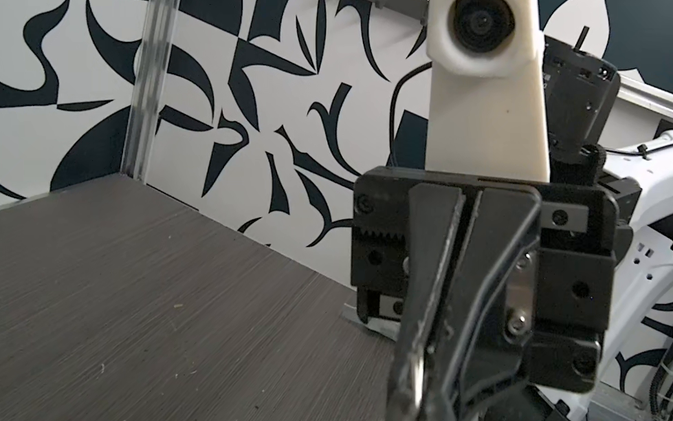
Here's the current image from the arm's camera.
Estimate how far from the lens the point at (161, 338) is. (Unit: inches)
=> 24.2 in, roughly.
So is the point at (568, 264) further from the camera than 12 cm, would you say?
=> yes
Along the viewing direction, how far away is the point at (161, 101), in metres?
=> Depth: 0.937 m.
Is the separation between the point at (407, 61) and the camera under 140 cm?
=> yes
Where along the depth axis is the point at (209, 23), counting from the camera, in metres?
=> 0.855 m, roughly.
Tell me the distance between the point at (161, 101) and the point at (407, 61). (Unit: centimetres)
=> The distance is about 49.1 cm.
